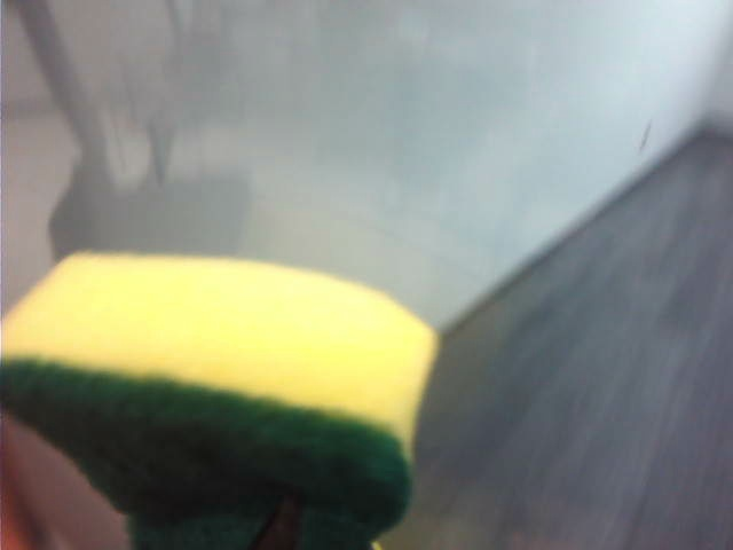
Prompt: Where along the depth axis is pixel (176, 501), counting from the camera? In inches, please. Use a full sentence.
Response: The range from the camera to pixel (176, 501) is 3.9 in.

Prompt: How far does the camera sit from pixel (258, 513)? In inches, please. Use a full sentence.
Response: The depth of pixel (258, 513) is 3.7 in.

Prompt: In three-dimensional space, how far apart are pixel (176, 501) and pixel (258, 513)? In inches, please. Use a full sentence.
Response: A string stretched from pixel (176, 501) to pixel (258, 513) would measure 0.7 in.

